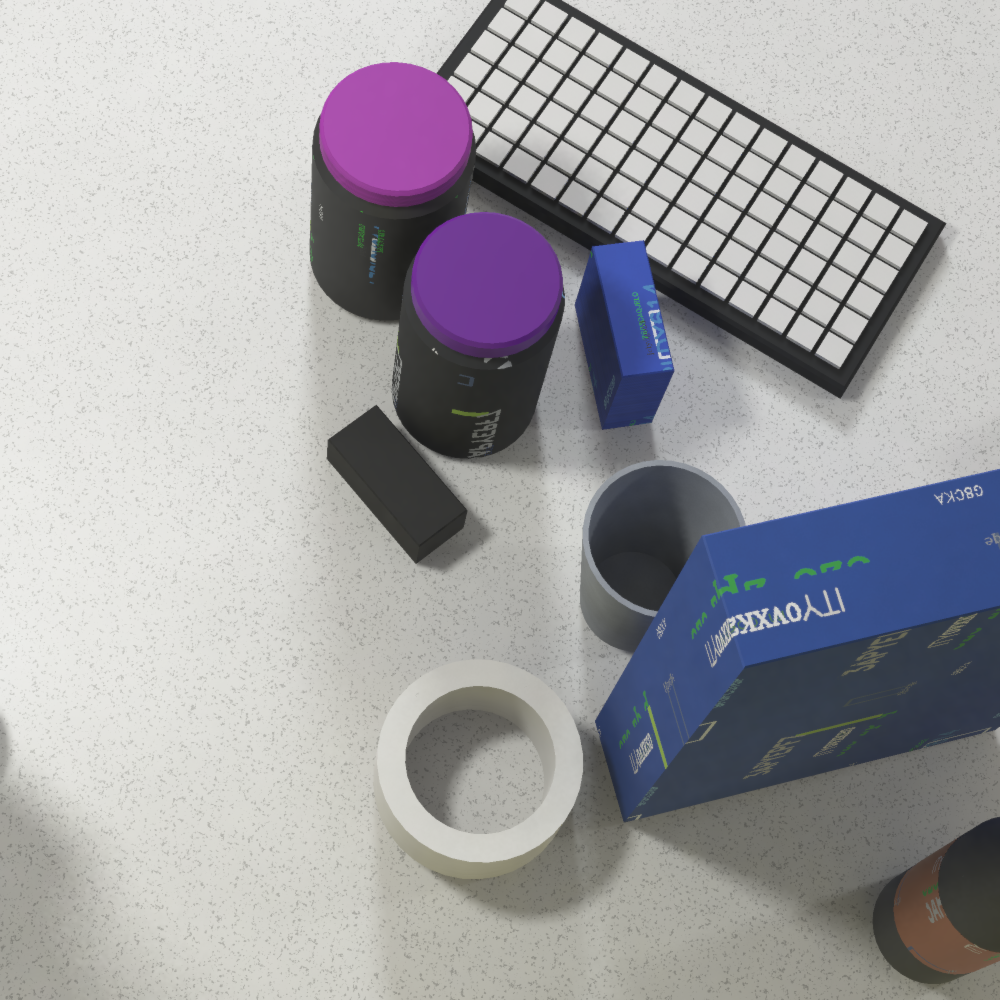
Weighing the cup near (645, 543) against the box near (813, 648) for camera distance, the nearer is the box.
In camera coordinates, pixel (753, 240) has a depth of 1.188 m.
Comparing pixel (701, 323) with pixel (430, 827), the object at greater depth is pixel (701, 323).
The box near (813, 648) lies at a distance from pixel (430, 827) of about 0.287 m.
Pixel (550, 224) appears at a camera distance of 1.192 m.
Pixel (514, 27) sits 1.222 m from the camera.
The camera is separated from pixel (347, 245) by 1.087 m.
